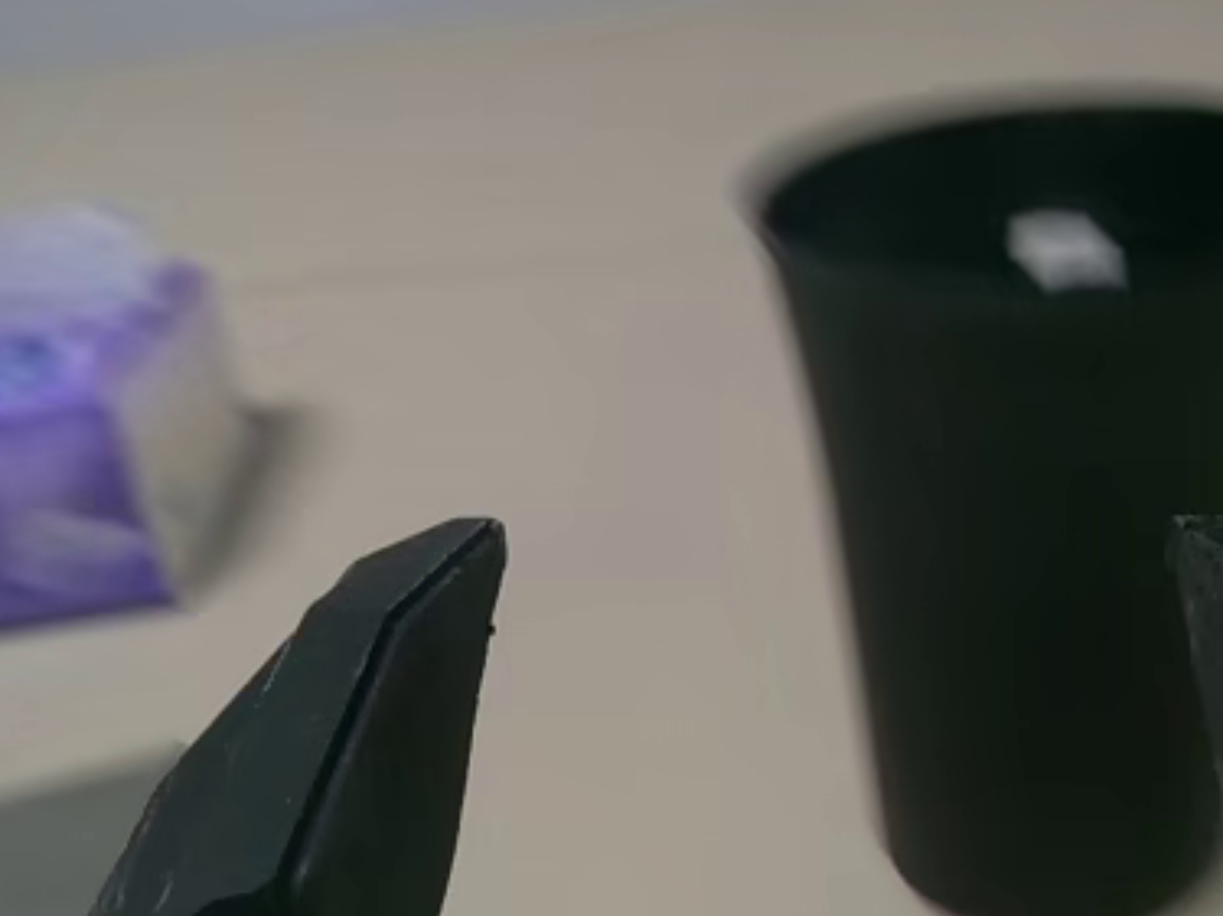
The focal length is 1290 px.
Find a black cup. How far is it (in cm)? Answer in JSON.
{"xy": [1058, 308], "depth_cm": 13.7}
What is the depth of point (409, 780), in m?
0.098
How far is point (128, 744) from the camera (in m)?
0.275
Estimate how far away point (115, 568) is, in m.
0.309
